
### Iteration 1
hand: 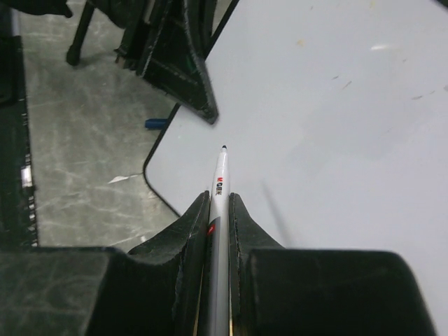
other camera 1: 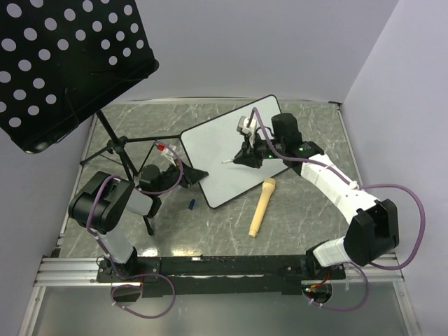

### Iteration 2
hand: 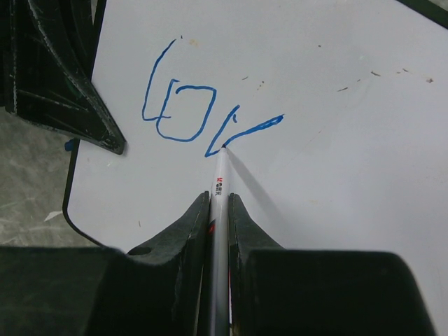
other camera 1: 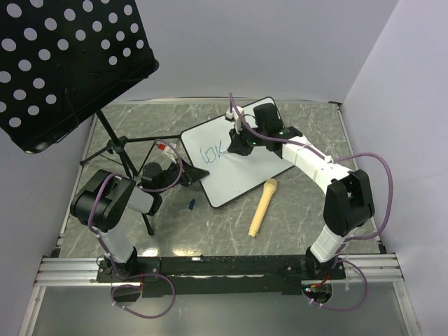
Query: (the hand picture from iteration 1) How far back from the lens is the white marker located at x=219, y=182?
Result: roughly 15.1 centimeters
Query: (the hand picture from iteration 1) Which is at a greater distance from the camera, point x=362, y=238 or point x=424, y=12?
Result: point x=362, y=238
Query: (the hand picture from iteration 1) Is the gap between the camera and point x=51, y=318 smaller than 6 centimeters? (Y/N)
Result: Y
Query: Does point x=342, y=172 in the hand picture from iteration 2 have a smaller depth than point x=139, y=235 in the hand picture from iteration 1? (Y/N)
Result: Y
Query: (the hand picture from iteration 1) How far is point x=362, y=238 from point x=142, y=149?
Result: roughly 28.7 centimeters
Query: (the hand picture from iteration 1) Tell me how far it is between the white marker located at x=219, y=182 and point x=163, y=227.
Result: roughly 22.6 centimeters
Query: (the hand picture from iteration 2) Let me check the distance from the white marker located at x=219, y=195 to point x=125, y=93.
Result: roughly 11.2 centimeters
